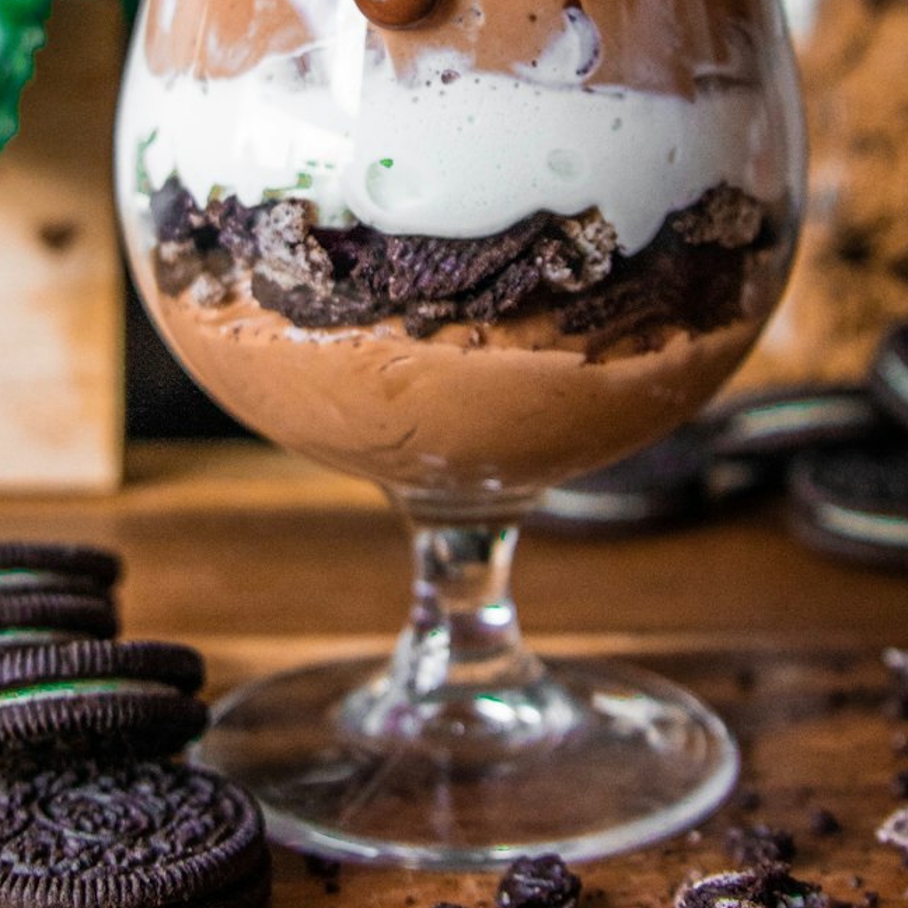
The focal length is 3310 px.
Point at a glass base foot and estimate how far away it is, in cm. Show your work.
Location: (474, 764)
Edge pixels: (195, 754), (733, 764)
Apparent span = sqrt((733 - 195)**2 + (764 - 754)**2) = 538 px
Actual span ~ 7.5 cm
Depth = focal length * actual span / apparent span = 3310 * 7.5 / 538 = 46.1 cm
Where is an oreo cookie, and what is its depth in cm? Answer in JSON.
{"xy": [97, 859], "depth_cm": 40.5}
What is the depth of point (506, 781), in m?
0.45
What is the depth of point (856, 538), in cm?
54.8
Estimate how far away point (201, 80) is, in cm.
43.1
